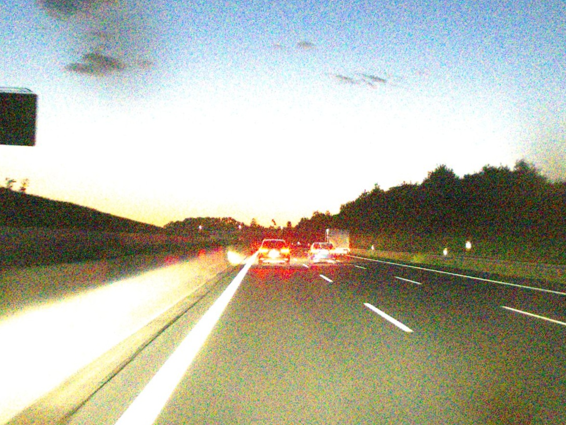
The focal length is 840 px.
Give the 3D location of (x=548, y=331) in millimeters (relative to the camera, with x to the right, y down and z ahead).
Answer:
(4742, 2021, 14845)

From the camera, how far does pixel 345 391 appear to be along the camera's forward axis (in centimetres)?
866

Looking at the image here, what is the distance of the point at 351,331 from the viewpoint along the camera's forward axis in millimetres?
14561

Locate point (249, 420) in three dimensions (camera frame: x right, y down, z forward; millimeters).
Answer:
(-291, 1720, 7221)

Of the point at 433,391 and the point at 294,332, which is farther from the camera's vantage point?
the point at 294,332

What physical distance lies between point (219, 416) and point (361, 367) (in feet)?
11.1

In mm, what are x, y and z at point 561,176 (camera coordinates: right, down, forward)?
(26196, -3240, 78634)

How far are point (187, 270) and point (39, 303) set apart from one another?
16093mm

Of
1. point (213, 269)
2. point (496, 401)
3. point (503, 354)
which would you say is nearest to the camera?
point (496, 401)

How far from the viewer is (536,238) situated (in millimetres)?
55313

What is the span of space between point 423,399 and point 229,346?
176 inches

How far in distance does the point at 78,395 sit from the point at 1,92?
140ft

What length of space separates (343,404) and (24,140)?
4352cm

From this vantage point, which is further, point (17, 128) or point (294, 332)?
point (17, 128)

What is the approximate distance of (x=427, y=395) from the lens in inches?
338

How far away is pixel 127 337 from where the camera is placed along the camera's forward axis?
13.0 m

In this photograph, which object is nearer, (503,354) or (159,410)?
(159,410)

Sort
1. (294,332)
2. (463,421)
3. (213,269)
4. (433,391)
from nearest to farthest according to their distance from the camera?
(463,421), (433,391), (294,332), (213,269)

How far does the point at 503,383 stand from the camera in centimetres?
925

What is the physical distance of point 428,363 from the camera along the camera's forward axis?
35.7ft

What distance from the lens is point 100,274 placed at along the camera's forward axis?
39.5 feet

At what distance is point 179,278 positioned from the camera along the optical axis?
22527 millimetres

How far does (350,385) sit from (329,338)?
456cm
